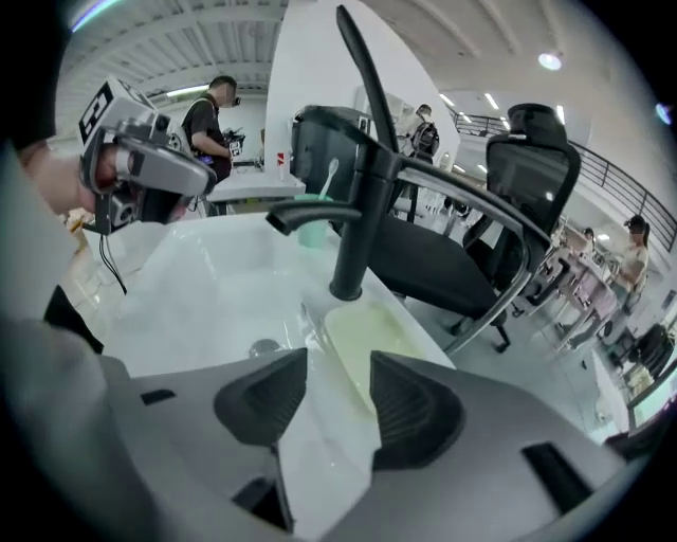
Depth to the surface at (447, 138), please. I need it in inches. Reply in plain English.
The surface at (447, 138) has a depth from the camera of 91.0 inches.
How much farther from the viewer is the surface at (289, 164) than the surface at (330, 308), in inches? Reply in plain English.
The front-to-back separation from the surface at (330, 308) back to the surface at (289, 164) is 23.7 inches.
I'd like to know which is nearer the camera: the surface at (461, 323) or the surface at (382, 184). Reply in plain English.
Checking the surface at (461, 323) against the surface at (382, 184), the one with less depth is the surface at (382, 184).
